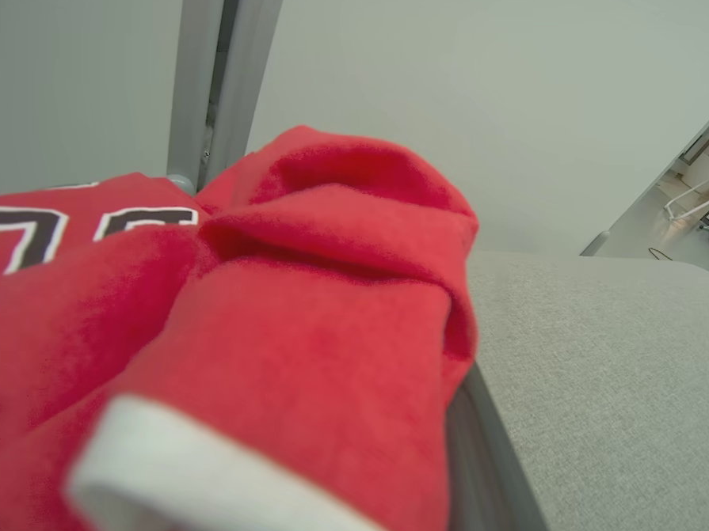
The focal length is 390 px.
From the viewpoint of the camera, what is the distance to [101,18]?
351mm

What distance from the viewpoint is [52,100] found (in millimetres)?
382

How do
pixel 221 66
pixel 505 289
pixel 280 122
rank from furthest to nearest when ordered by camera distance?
pixel 280 122 → pixel 221 66 → pixel 505 289

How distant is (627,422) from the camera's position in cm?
23.6

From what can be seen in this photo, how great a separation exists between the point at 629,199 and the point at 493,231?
42.3 centimetres

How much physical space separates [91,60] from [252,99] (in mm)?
144

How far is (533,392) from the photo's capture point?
9.07 inches

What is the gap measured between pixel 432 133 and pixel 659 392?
1.394ft

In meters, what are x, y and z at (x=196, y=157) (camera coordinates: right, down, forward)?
(-0.180, -0.125, 0.469)

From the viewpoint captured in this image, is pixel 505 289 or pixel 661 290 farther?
pixel 661 290

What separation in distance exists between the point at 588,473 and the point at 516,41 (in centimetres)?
51.7

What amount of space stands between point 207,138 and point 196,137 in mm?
12

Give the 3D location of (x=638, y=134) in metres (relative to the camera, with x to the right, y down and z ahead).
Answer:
(0.579, -0.269, 0.719)

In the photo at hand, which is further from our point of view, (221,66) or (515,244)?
(515,244)

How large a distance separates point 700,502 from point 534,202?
642mm

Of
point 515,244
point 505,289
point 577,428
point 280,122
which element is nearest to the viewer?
point 577,428

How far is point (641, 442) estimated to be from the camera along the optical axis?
225 mm

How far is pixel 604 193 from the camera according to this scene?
0.825m

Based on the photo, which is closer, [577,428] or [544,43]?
[577,428]

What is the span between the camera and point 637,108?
2.163 ft

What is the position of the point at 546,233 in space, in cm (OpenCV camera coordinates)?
(44.7, -7.6, 85.8)

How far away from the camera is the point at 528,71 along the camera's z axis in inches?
20.86

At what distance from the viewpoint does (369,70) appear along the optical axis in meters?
0.462
